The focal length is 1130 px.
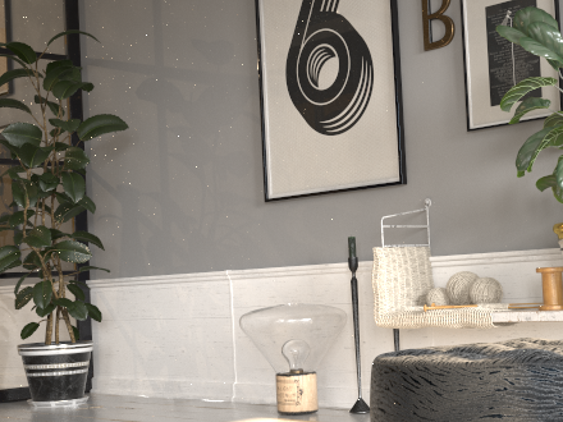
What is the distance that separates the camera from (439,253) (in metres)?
4.30

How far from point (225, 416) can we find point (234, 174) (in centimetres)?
119

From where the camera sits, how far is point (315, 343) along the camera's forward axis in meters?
4.38

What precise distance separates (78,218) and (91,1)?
115 centimetres

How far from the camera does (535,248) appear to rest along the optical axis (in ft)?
13.1

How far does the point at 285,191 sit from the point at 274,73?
0.52 metres

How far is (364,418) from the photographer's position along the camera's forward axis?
166 inches

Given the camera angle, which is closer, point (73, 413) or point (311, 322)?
point (311, 322)

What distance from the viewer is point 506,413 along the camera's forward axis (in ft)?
7.35

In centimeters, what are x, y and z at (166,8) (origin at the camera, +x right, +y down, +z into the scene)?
(-56, -99, 559)

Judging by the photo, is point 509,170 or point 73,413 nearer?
point 509,170

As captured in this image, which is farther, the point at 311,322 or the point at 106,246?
the point at 106,246

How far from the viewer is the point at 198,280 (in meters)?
5.36

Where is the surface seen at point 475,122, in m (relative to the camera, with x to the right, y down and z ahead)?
(0.71, -0.33, 4.16)

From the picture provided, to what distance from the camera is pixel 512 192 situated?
4.06 metres

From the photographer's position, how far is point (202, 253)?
5.37m

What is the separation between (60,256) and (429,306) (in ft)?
6.35

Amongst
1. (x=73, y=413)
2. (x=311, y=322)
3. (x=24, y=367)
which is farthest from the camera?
(x=24, y=367)

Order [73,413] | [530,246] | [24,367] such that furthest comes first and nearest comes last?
[24,367] > [73,413] > [530,246]

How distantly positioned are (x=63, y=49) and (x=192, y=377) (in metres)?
1.94

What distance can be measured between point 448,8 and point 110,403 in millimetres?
2456

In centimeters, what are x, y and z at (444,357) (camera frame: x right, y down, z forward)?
(35, 31, 239)

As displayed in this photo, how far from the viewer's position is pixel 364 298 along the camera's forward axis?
4.59m
